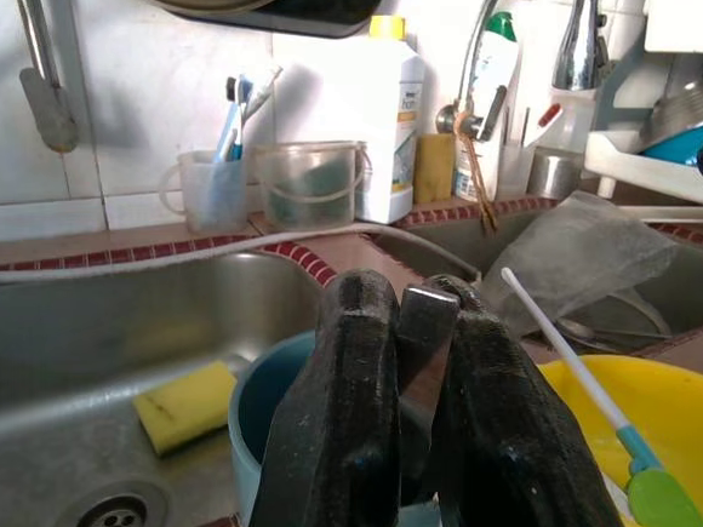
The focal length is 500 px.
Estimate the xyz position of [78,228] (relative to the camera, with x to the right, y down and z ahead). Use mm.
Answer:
(-286, -37, 515)

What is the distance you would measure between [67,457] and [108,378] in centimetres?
7.8

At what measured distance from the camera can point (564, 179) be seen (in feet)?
2.44

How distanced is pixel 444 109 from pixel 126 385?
1.736 ft

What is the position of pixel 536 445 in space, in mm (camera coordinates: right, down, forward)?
(22, 22, 58)

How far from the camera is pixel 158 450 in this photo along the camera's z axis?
44.3 centimetres

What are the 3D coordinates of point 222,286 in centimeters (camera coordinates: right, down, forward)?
(-13.5, 2.4, 51.4)

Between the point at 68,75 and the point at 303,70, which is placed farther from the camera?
the point at 303,70

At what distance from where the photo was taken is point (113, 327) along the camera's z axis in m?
0.48

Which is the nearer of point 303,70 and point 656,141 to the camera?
point 303,70

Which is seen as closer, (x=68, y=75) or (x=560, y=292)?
(x=68, y=75)

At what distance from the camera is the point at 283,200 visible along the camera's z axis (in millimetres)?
500

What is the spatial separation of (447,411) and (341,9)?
1.789ft

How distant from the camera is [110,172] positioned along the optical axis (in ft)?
1.69

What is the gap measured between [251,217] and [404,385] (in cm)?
47.9

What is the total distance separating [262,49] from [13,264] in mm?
330

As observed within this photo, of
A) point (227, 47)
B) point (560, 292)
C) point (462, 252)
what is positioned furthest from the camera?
point (462, 252)

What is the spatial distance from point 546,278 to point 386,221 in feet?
0.76

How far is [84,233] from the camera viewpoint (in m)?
0.52

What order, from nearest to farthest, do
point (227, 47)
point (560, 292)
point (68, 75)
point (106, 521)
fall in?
1. point (106, 521)
2. point (68, 75)
3. point (227, 47)
4. point (560, 292)

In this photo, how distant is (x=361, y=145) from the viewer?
553 millimetres

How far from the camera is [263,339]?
54.2 cm

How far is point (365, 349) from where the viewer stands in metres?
0.07
